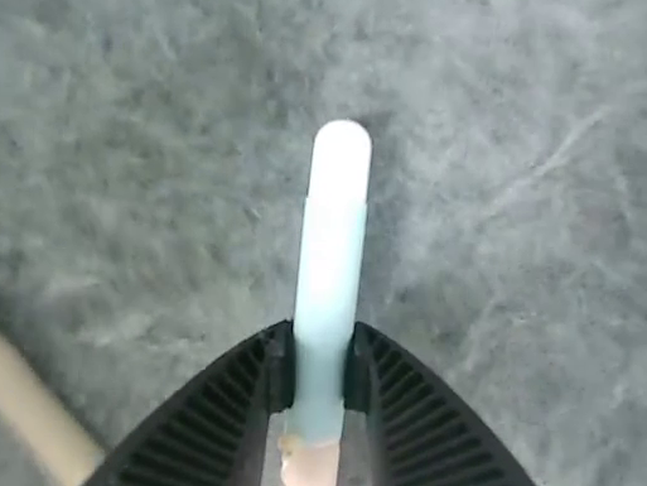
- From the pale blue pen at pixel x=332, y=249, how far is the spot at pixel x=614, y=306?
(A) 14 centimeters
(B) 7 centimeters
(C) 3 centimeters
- B
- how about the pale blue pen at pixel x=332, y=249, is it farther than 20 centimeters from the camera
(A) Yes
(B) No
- B
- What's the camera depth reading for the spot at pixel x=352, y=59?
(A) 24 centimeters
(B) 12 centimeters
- B
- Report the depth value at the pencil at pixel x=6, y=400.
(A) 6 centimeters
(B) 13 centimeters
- B
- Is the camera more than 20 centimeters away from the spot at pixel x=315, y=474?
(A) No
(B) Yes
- A
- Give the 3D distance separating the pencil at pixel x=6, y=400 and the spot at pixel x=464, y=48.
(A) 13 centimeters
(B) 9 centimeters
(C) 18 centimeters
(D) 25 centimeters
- A
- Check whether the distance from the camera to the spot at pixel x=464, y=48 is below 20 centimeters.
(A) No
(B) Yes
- B
